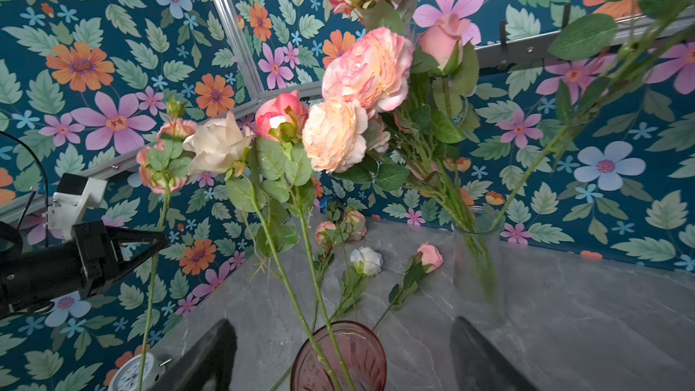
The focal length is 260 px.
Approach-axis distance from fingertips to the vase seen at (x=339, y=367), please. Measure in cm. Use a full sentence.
Measured along the approach axis, the fingertips are short of the vase seen at (x=339, y=367) by 11.0 centimeters.
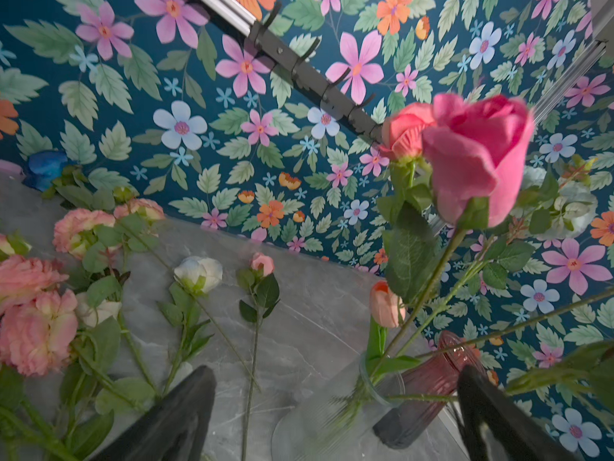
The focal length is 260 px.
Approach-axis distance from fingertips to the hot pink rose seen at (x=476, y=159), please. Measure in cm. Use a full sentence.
Measured along the approach axis, the fingertips are short of the hot pink rose seen at (x=476, y=159) by 4.6 centimeters.
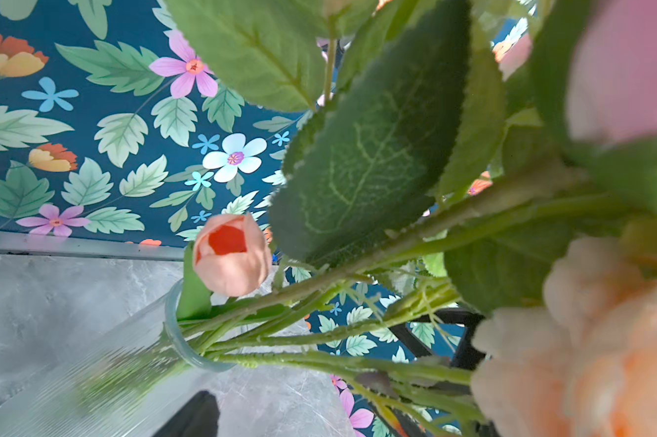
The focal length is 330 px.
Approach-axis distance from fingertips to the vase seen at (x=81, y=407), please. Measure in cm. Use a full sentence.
Measured along the approach axis, the fingertips are short of the vase seen at (x=81, y=407) by 8.6 centimeters.
